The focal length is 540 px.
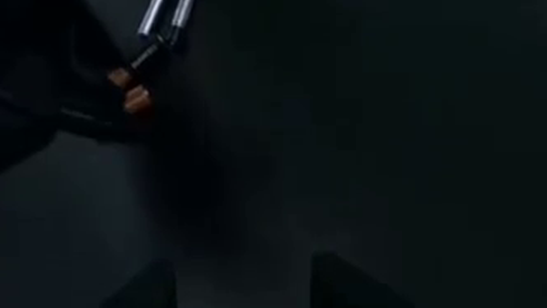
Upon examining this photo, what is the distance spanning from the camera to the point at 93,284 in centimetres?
30.8

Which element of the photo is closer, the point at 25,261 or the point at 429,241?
the point at 429,241

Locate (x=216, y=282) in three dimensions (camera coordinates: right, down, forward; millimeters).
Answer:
(-32, 72, 294)

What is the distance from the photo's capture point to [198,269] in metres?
0.299

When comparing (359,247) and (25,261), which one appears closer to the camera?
(359,247)

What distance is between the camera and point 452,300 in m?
0.267

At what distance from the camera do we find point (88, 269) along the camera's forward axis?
313 millimetres

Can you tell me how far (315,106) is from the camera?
326 millimetres

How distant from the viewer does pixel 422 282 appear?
0.896 ft

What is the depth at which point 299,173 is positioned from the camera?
1.020 feet

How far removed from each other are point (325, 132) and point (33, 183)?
0.652 ft

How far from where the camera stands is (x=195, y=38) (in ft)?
1.207

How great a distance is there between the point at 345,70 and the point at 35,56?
182 millimetres

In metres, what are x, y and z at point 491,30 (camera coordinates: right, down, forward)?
(0.118, -0.068, 0.323)

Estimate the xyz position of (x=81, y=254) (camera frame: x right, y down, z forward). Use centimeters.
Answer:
(-12.0, 6.3, 31.8)

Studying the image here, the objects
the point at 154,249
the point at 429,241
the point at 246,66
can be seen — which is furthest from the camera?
the point at 246,66

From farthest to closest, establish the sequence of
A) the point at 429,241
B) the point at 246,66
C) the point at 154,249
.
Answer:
1. the point at 246,66
2. the point at 154,249
3. the point at 429,241

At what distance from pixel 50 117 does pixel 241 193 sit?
0.134 meters

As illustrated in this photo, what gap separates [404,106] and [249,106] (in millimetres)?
89

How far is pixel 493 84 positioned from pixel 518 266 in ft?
0.322

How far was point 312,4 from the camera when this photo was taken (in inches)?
14.07

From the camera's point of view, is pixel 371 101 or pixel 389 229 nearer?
pixel 389 229

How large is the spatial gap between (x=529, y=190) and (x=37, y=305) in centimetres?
28.1
